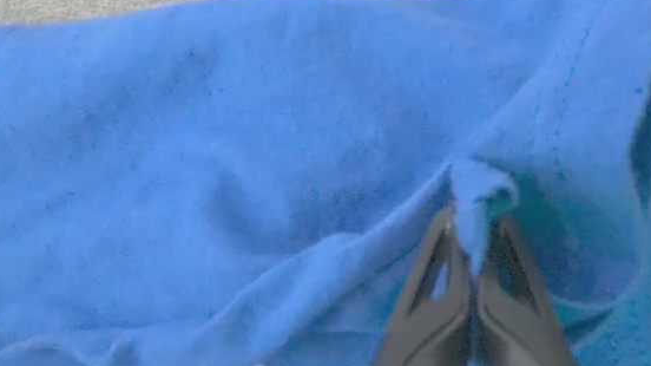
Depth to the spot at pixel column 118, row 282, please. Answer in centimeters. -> 14.6 cm.
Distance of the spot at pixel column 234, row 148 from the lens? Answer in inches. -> 5.3 in.
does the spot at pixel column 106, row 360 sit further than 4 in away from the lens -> Yep.
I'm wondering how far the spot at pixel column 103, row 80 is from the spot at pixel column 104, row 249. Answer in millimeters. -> 39 mm.
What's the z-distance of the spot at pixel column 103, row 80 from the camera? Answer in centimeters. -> 15.0 cm.
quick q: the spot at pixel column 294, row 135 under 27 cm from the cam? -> Yep.
